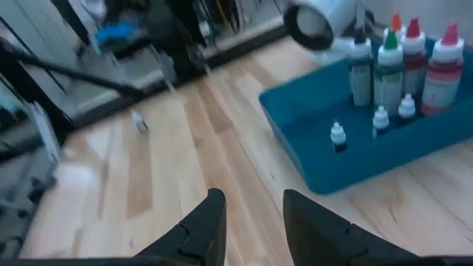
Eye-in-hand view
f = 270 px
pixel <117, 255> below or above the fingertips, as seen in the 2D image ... below
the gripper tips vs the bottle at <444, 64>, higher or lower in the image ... lower
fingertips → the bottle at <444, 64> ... 33 centimeters
